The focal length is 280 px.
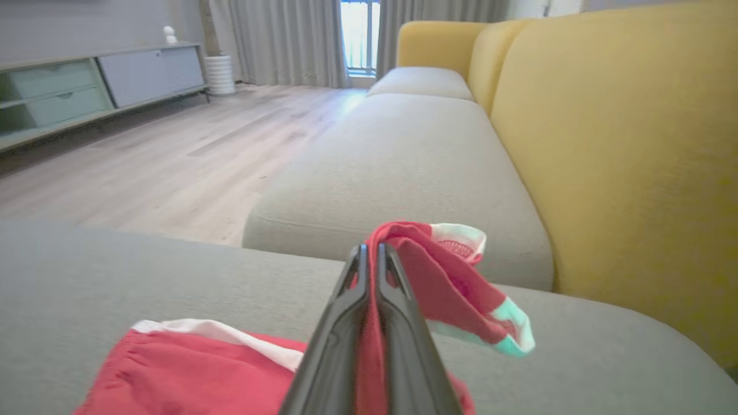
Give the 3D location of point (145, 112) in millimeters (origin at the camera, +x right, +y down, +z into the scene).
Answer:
(-1920, -1019, 2377)

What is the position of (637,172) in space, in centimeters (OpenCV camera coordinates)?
(33.8, -7.4, 34.6)

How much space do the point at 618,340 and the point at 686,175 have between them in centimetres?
20.1

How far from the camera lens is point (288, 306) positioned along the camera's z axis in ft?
0.940

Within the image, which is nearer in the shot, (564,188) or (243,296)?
(243,296)

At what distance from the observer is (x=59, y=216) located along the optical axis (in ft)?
3.564

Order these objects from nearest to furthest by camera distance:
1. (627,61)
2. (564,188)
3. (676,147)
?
1. (676,147)
2. (627,61)
3. (564,188)

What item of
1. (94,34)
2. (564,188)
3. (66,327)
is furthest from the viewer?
(94,34)

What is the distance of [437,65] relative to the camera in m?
2.270

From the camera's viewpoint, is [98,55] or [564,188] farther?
[98,55]

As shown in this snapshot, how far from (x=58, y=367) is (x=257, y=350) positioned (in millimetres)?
182

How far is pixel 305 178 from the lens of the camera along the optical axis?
576 millimetres

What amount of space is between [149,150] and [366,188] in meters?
1.767

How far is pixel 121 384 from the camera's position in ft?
0.543

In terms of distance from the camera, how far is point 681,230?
1.052 ft

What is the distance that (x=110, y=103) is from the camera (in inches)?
71.10

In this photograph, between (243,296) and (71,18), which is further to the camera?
(71,18)

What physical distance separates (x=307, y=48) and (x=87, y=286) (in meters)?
3.636

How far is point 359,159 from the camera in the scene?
639 millimetres

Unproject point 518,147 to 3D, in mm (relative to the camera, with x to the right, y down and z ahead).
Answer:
(419, -234, 796)

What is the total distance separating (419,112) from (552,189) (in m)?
0.590

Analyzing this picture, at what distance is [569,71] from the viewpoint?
1.836 ft

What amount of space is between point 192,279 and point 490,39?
1790mm
